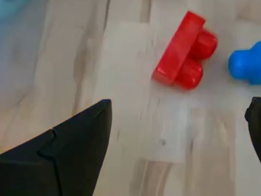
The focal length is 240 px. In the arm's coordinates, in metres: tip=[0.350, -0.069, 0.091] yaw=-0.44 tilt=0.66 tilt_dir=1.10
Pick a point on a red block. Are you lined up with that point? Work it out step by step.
Red block: pixel (183, 52)
Spot straight below the gripper: (166, 125)
Offset right in the image ≈ 0.012 m
Offset up in the image ≈ 0.056 m
Image right, in the arm's axes = (cos(yaw), sin(yaw)) = (cos(-0.44), sin(-0.44)) = (0.905, -0.426)
Image up, in the arm's axes = (-sin(yaw), cos(yaw)) = (0.426, 0.905)
Move = offset right · image right + offset up · image up = 0.012 · (0.905, -0.426) + 0.056 · (0.426, 0.905) = (0.035, 0.046) m
New position = tip + move = (0.350, -0.069) + (0.035, 0.046) = (0.385, -0.023) m
Distance to move = √(0.035² + 0.046²) = 0.058 m
Lined up (within 0.02 m)? 0.058 ≥ 0.02, so no
